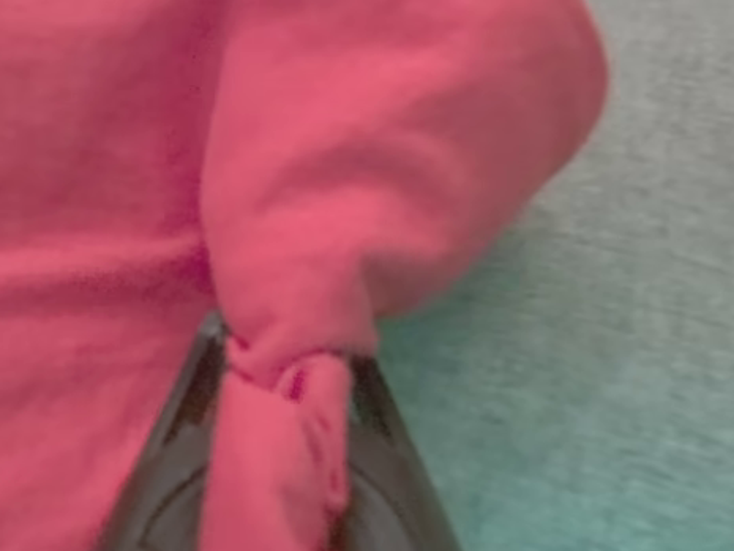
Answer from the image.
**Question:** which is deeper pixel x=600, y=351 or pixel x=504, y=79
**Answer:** Pixel x=600, y=351

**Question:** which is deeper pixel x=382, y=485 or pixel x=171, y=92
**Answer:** Pixel x=171, y=92

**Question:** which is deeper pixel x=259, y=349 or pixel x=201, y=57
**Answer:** Pixel x=201, y=57

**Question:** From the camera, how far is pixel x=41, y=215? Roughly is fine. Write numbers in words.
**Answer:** Nine centimetres

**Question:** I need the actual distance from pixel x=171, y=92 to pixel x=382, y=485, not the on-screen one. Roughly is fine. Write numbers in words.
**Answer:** Six centimetres

